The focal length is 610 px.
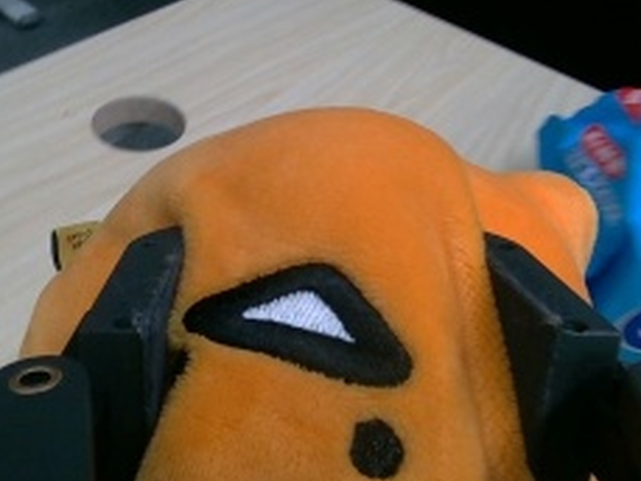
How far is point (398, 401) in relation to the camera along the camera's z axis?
0.077m

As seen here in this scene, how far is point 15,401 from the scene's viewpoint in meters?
0.060

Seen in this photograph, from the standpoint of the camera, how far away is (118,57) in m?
0.358

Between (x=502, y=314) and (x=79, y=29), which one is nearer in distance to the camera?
(x=502, y=314)

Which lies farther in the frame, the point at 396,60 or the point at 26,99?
the point at 396,60

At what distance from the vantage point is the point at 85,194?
0.907 feet

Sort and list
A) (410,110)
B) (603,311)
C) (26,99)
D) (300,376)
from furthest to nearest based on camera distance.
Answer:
(410,110) > (26,99) > (603,311) > (300,376)

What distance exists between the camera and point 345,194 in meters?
0.092

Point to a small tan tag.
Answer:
(74, 239)

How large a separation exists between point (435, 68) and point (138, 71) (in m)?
0.193

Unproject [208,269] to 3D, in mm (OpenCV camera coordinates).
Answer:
(-16, 4, 88)

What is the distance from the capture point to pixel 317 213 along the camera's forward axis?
3.55 inches

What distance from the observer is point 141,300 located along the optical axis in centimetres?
7.7

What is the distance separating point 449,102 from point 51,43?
1.486 metres

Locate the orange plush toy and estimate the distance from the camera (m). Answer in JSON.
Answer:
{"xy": [331, 356], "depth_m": 0.080}

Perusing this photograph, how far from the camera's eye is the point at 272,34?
0.408 m

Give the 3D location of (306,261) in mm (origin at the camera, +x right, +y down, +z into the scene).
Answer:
(-2, 3, 86)

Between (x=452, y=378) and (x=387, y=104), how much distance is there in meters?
0.308

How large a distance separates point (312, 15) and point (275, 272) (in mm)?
387
